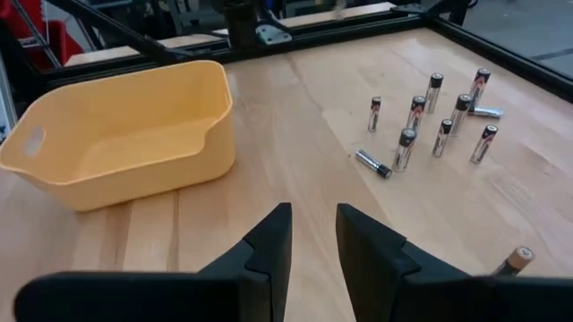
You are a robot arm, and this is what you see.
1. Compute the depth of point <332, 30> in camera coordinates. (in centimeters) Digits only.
55.2
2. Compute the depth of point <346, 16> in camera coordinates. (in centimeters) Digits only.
60.5
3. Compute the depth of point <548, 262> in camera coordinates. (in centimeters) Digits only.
22.1
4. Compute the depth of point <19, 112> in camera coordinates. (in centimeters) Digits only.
43.9
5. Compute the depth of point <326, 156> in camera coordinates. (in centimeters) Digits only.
32.8
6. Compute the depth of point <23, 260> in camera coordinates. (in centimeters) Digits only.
25.8
